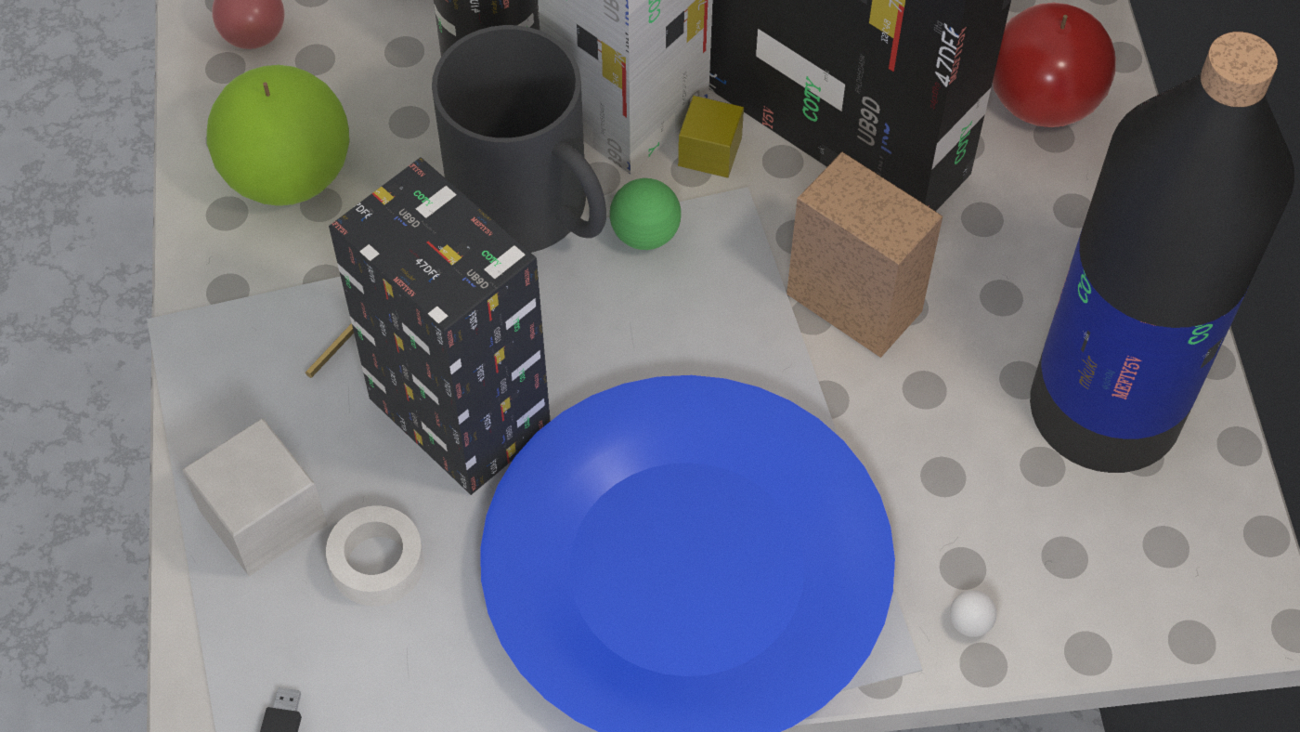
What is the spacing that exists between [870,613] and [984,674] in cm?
7.0

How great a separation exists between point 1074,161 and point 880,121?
15.1 centimetres

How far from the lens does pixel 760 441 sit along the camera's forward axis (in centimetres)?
113.7

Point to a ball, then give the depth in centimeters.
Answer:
[973,613], 107.2 centimeters

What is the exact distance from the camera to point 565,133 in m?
1.142

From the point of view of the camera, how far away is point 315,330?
118.8 cm

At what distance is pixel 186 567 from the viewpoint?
1111mm

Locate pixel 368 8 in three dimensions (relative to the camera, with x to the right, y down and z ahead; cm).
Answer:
(-18.4, -23.3, 131.7)

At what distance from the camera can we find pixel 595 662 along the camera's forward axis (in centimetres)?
107.2

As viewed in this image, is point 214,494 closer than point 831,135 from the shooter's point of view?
Yes

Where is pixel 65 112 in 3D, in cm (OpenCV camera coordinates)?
(-65.0, -28.1, 224.6)

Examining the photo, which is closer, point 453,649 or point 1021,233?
point 453,649

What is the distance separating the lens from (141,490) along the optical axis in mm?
2005

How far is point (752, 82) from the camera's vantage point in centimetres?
124.2

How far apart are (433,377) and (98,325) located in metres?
1.157

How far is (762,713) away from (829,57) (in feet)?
1.249

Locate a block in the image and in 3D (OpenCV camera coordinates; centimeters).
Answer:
(255,496), at (-21.0, 6.9, 107.5)

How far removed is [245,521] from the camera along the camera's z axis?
3.500 ft
